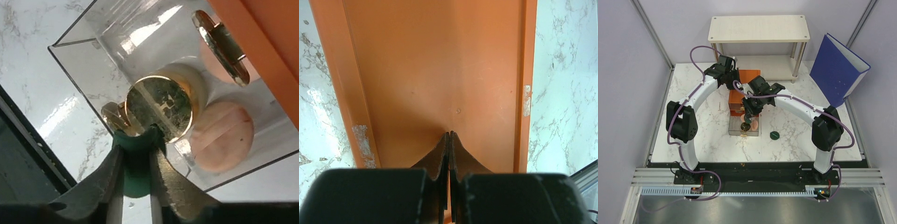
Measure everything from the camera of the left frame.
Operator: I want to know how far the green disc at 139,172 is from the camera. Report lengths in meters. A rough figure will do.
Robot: 0.14
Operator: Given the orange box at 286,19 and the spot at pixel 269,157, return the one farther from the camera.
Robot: spot at pixel 269,157
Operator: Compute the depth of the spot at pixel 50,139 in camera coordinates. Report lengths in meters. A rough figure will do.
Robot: 0.34
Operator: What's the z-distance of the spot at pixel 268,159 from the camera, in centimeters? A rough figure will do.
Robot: 25
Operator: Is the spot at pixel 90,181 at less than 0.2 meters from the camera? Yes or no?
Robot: Yes.
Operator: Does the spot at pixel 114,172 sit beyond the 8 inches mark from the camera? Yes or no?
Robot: No.
